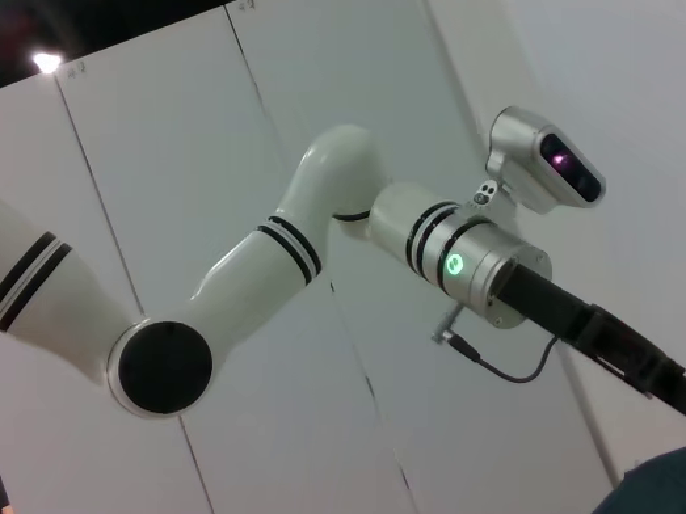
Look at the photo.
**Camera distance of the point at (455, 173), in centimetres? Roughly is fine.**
149 cm

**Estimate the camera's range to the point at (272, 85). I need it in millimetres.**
1510 mm

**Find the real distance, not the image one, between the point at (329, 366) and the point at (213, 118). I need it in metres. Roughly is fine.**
0.52 m

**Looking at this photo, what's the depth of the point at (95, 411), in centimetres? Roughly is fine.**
146 cm

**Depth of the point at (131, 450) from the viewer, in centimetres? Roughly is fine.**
146 cm

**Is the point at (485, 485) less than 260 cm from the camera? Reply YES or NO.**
YES

